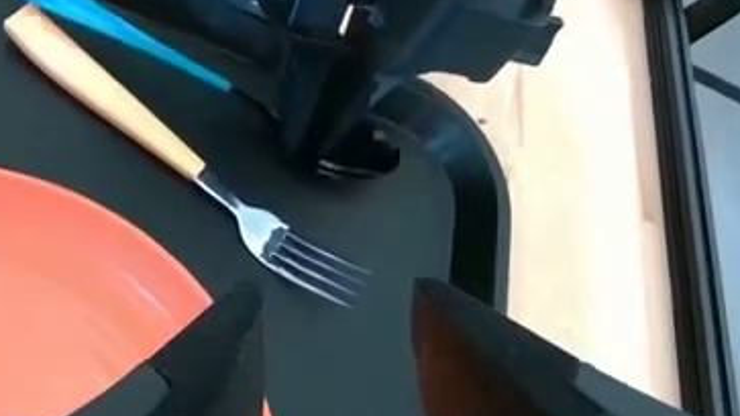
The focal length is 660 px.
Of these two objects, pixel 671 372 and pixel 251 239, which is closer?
pixel 251 239

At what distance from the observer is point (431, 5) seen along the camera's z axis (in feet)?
0.737

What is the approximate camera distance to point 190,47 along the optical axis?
325 mm

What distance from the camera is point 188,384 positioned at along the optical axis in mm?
66

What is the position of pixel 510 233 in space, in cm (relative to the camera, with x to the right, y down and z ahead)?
(7.1, 1.3, 35.9)

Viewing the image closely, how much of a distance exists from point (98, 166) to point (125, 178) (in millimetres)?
13

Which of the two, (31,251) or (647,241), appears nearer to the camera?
(31,251)

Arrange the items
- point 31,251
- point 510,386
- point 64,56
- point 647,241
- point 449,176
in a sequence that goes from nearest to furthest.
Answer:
point 510,386
point 31,251
point 64,56
point 449,176
point 647,241

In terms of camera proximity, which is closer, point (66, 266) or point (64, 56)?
point (66, 266)

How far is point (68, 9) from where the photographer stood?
29.2cm

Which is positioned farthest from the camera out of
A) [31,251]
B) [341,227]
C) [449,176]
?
[449,176]

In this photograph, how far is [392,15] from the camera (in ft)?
0.780

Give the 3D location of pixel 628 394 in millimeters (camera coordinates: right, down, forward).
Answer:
(25, 19, 70)

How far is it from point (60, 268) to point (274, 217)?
4.05 inches

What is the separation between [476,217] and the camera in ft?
1.193

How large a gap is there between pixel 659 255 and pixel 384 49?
275mm

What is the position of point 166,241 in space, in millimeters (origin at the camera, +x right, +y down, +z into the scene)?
(-90, 15, 281)

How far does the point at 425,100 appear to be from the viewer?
366mm

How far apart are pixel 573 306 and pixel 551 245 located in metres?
0.036

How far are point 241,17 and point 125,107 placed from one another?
0.079 meters

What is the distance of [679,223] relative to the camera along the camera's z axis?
0.448 m

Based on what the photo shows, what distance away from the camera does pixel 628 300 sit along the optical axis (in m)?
0.409

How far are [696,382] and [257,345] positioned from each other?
1.235ft
